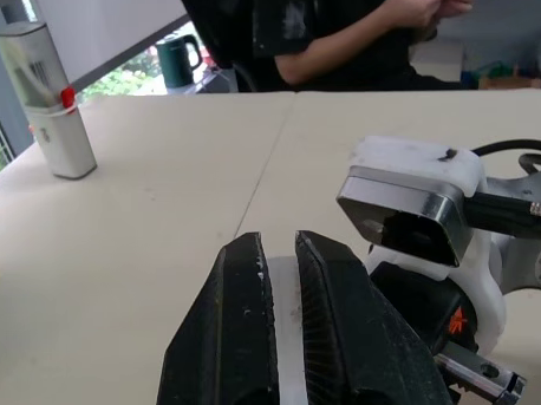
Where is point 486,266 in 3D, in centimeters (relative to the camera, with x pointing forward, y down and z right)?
(20.2, 2.7, 9.0)

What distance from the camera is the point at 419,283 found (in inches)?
7.96

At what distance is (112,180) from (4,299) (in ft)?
0.669

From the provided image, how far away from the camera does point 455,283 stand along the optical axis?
0.659 feet

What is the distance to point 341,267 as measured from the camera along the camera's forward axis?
0.259 ft

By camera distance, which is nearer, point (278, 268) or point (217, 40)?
point (278, 268)

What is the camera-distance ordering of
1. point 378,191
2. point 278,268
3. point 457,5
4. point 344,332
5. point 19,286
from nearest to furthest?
point 344,332 → point 278,268 → point 378,191 → point 19,286 → point 457,5

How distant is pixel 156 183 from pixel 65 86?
0.155 metres

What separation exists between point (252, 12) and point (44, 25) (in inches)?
23.76

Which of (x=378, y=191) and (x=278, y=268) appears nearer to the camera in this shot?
(x=278, y=268)

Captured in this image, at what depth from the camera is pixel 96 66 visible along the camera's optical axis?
3.502ft

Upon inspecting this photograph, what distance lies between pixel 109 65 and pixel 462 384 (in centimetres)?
111.0

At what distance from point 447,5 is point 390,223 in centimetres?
88.9

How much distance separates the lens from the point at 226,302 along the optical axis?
0.069m

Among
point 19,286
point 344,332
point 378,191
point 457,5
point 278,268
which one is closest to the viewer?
point 344,332

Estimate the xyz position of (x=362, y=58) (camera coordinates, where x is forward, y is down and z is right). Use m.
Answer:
(0.967, -0.292, 0.184)

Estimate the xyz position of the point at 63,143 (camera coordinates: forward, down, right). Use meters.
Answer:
(0.550, -0.072, -0.252)

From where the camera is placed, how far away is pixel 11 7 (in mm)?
885

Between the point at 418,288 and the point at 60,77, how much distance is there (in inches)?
18.89

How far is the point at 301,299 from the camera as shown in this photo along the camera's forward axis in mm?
87

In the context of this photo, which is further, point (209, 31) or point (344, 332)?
point (209, 31)

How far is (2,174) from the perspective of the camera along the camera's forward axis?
61.5 centimetres

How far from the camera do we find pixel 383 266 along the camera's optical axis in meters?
0.215
